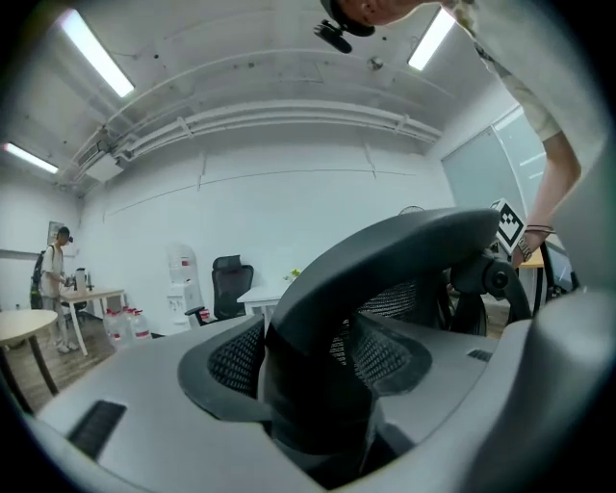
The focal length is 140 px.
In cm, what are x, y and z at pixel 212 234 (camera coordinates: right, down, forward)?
(-131.4, -11.3, 178.5)

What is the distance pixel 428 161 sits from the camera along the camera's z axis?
2.372 metres

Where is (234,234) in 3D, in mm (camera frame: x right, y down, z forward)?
(-984, -110, 1817)

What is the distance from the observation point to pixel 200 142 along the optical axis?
195.8cm

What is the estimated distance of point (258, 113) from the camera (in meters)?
1.551

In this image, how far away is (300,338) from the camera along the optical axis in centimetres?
8.1

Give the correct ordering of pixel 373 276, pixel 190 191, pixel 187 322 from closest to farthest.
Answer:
pixel 373 276 → pixel 187 322 → pixel 190 191

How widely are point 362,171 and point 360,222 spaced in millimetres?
895

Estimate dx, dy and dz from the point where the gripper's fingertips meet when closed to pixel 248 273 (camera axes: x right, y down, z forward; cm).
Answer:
(-71.4, 31.6, 152.6)

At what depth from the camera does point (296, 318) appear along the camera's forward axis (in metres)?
0.080

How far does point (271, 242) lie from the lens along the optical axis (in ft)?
6.080

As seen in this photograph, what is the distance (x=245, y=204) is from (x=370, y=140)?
8.267 feet

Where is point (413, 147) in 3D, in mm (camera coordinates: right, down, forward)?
(2297, -2086, 2465)

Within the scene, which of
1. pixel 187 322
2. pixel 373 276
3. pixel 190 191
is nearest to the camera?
pixel 373 276

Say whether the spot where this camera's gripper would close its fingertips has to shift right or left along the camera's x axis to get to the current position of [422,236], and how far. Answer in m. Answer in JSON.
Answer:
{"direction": "right", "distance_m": 0.050}

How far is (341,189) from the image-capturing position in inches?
81.81

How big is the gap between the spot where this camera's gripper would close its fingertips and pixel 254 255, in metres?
1.840

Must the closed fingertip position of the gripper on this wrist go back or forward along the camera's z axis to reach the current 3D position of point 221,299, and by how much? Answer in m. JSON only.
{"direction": "forward", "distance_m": 1.439}

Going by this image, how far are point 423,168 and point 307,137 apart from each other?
2462 millimetres

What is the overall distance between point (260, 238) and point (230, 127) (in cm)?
168.0

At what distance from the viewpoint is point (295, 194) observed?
6.502 ft

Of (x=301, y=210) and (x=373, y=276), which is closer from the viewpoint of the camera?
(x=373, y=276)

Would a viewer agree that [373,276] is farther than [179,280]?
No

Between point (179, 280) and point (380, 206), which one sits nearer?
point (179, 280)

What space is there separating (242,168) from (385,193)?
2.292m

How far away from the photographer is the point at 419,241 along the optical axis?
0.213ft

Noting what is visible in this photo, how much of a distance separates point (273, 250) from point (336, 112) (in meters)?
2.180
